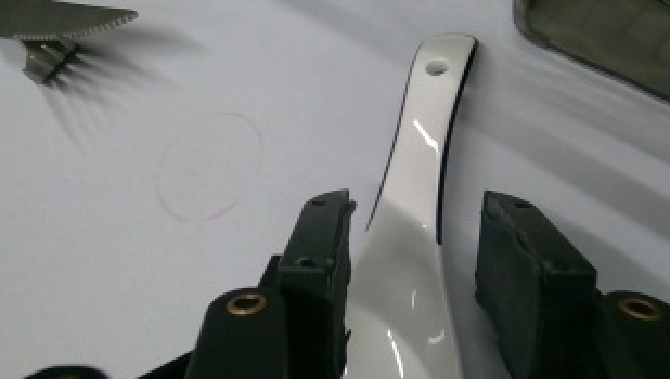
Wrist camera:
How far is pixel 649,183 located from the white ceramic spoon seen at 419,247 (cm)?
About 5.6 cm, straight-line.
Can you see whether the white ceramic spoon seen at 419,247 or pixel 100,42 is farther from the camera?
Pixel 100,42, by depth.
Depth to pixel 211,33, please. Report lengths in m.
Close to 0.182 m.
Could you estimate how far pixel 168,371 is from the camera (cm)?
Approximately 6.6 cm.
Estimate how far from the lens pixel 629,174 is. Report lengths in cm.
It's about 10.7 cm away.
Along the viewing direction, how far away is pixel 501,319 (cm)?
About 8.1 cm.
